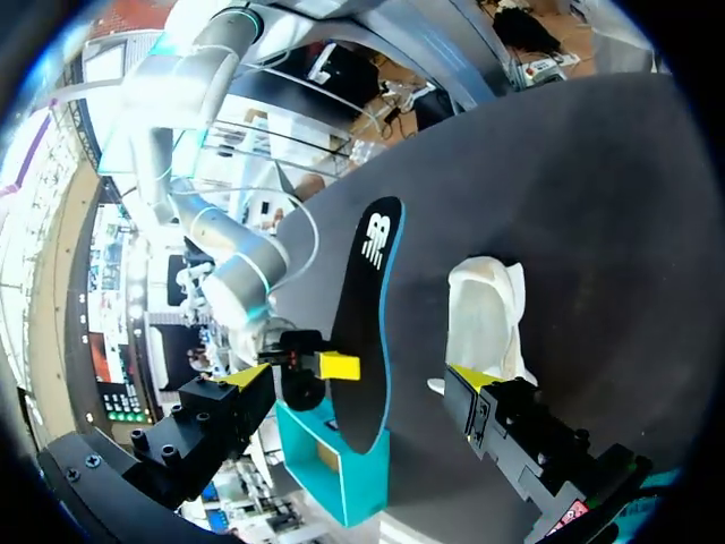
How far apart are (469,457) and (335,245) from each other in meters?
0.592

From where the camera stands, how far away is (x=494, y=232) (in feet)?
1.053

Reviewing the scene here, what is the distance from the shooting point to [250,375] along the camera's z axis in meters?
0.089

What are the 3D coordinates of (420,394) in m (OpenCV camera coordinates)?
(0.115, 0.223, 0.408)

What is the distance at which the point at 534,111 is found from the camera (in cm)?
24.1

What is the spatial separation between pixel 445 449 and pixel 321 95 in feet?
7.413

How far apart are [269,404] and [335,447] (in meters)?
0.407

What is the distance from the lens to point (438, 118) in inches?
32.52

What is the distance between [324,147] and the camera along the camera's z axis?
1789 millimetres

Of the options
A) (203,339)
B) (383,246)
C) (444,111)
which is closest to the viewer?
(383,246)

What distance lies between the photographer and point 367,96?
168.5 centimetres

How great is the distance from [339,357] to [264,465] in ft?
7.611

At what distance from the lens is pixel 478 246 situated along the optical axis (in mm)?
342

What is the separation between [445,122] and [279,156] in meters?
1.795

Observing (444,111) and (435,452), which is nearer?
(435,452)

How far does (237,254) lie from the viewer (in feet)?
1.310

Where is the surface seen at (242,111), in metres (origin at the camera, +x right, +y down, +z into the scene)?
(-1.416, -2.001, 2.121)

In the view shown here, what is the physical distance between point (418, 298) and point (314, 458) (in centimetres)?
73.1

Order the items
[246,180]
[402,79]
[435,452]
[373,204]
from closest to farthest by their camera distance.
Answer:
[373,204]
[435,452]
[402,79]
[246,180]

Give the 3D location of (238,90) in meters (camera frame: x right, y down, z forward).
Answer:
(-0.876, -1.347, 1.156)

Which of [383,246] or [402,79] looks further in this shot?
[402,79]

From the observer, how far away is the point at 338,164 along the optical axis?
6.378 ft

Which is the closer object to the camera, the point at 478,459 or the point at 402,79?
the point at 478,459
